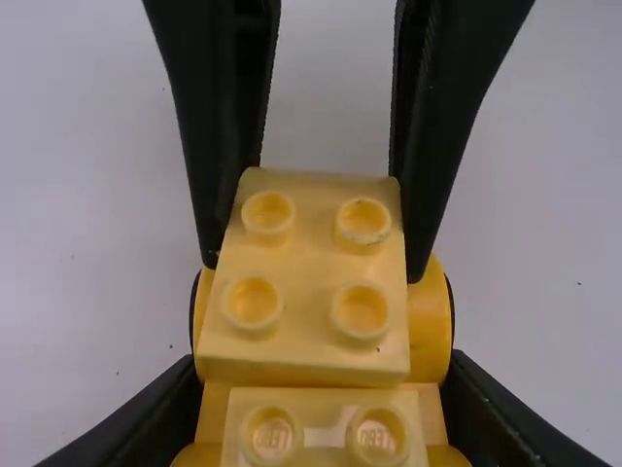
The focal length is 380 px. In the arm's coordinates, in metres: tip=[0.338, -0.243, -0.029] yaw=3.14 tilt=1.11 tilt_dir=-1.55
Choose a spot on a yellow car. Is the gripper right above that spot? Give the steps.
Yellow car: at (428, 326)
Spot straight below the gripper: (321, 375)
Gap right in the image ≈ 0.023 m
Gap up in the image ≈ 0.003 m
Image right, in the arm's axes = (cos(yaw), sin(yaw)) = (cos(3.14), sin(3.14)) = (-1.000, 0.002)
Image up, in the arm's axes = (-sin(yaw), cos(yaw)) = (-0.002, -1.000)
Move = gap right × image right + gap up × image up = 0.023 × (-1.000, 0.002) + 0.003 × (-0.002, -1.000) = (-0.023, -0.003) m
Target = tip + move = (0.338, -0.243) + (-0.023, -0.003) = (0.315, -0.246) m
Distance to move = √((-0.023)² + (-0.003)²) = 0.023 m
Lined up (within 0.02 m)? 0.023 ≥ 0.02, so no
